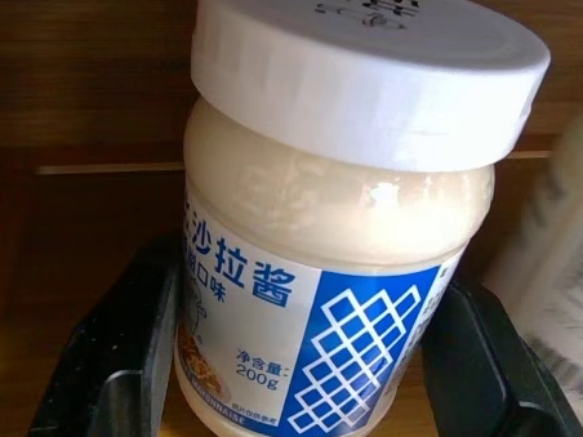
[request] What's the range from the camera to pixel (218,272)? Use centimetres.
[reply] 8.0
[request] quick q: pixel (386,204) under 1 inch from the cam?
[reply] no
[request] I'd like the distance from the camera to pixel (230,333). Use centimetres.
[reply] 8.6
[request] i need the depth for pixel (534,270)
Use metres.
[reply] 0.112
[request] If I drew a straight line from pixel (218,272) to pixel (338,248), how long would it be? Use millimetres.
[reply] 21
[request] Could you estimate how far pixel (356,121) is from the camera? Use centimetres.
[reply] 6.2
